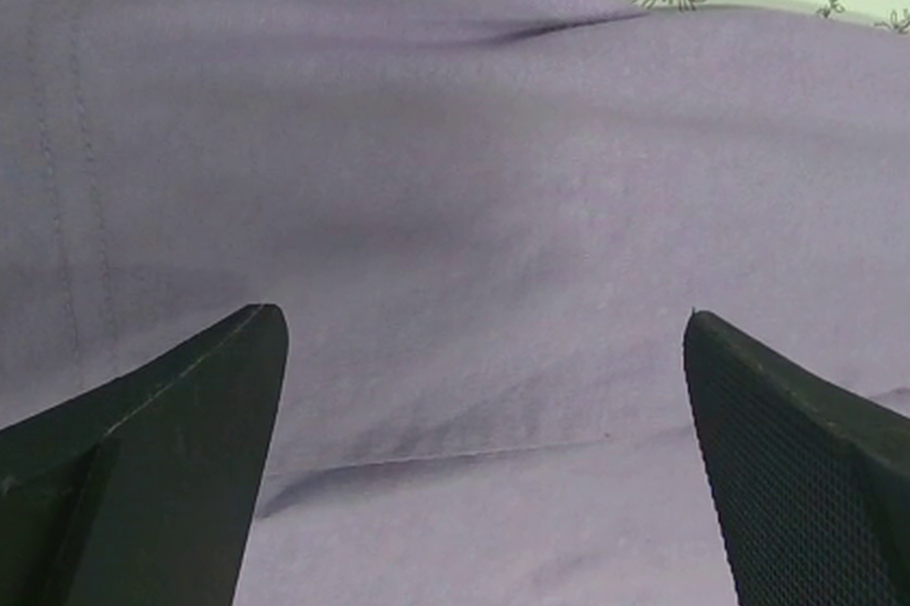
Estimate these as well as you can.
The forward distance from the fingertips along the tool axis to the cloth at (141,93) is 2.8 cm.
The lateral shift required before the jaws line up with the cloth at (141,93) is 5.8 cm to the left.
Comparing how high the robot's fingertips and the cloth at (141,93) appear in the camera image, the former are lower.
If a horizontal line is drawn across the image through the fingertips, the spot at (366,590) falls below it.
